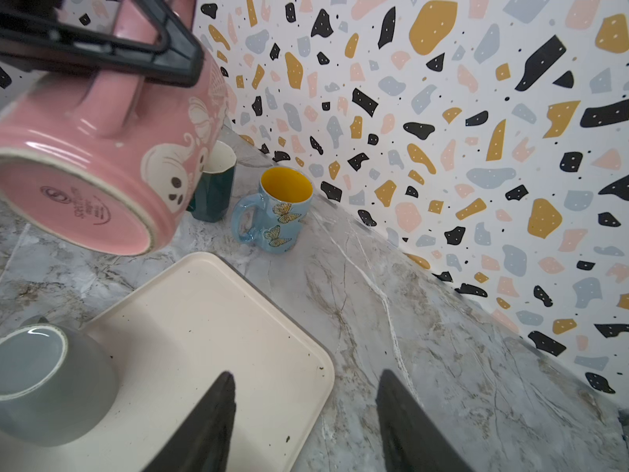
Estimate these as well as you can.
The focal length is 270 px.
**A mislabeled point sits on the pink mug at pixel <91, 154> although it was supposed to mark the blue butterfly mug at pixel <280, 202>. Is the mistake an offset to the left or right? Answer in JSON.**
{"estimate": "left"}

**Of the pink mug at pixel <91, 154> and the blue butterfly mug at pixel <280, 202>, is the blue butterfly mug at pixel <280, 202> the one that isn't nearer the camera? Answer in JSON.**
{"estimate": "yes"}

